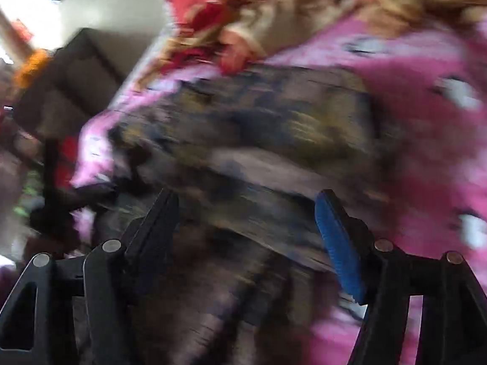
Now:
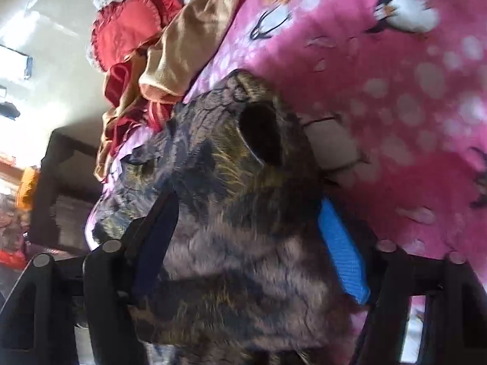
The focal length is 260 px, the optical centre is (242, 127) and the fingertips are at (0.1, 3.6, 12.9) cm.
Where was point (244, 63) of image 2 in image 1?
[339, 64]
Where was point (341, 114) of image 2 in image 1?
[391, 128]
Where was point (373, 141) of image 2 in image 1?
[404, 155]
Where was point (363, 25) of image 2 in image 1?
[428, 84]
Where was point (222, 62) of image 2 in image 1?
[313, 52]
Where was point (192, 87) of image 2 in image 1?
[274, 56]
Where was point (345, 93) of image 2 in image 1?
[398, 118]
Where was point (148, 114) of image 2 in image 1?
[220, 57]
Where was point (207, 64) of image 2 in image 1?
[293, 46]
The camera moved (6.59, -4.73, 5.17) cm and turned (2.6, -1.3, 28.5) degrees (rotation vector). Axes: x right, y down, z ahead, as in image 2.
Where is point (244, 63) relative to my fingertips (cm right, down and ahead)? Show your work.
In image 1: (339, 64)
Lens distortion: too large to triangulate
Depth by eye ≈ 23.1 cm
Right of the camera = (x - centre x) × depth / focal length = (244 - 242) × 23.1 / 260 = 0.2 cm
Down from the camera = (y - centre y) × depth / focal length = (63 - 127) × 23.1 / 260 = -5.7 cm
From the fingertips = (right, down, depth) - fingertips = (0.2, -5.7, 23.1) - (0.1, 3.6, 12.9) = (0.1, -9.3, 10.2) cm
Would closing now pinch that exact spot? no
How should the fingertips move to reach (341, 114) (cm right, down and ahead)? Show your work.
In image 1: (391, 128)
Lens distortion: too large to triangulate
Depth by eye ≈ 15.9 cm
Right of the camera ≈ 6.4 cm
Down from the camera ≈ -0.8 cm
From the fingertips = (right, down, depth) - fingertips = (6.4, -0.8, 15.9) - (0.1, 3.6, 12.9) = (6.3, -4.4, 3.0) cm
Would closing now pinch that exact spot? no
